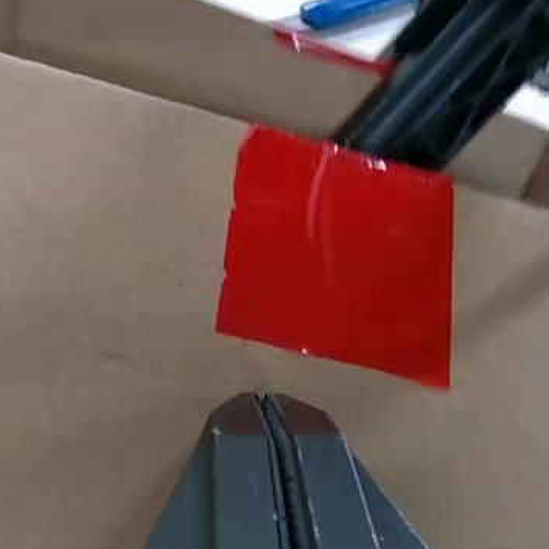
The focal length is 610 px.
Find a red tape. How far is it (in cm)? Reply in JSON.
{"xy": [341, 252], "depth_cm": 11.6}
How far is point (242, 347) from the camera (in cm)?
10.8
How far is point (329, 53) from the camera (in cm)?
12.3
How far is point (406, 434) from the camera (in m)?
0.11
